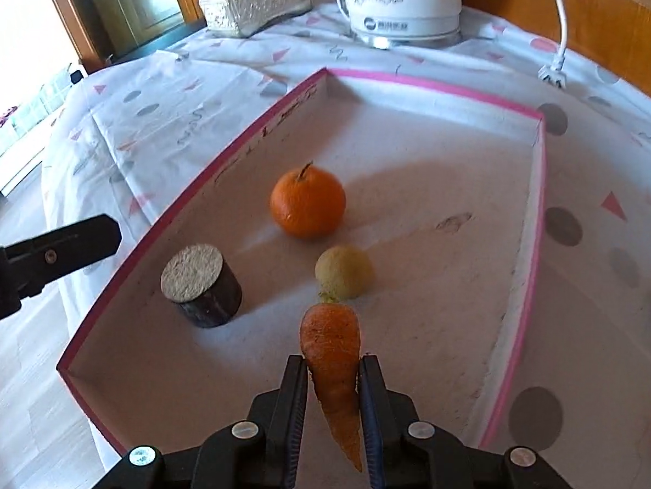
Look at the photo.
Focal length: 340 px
Q: Give me the width of the orange at column 306, row 203, please.
A: 0.039m.
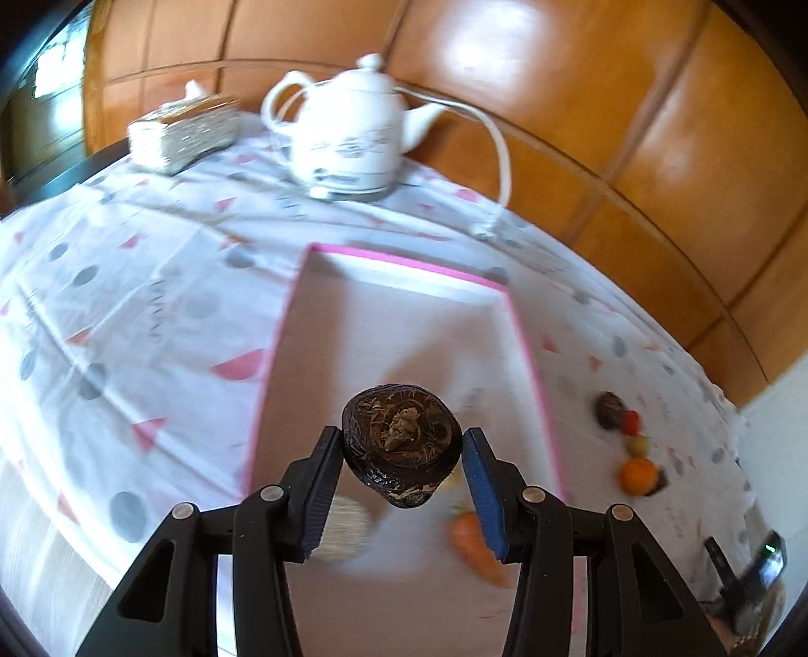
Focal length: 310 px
Q: Give me the width of the large dark wrinkled fruit at column 402, row 441, please.
A: 0.046m.
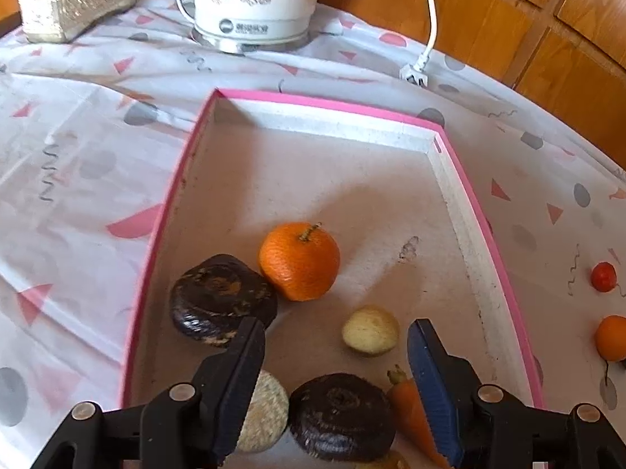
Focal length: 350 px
Q: Give me the width of the orange fruit at column 298, row 257, please.
A: 0.038m.
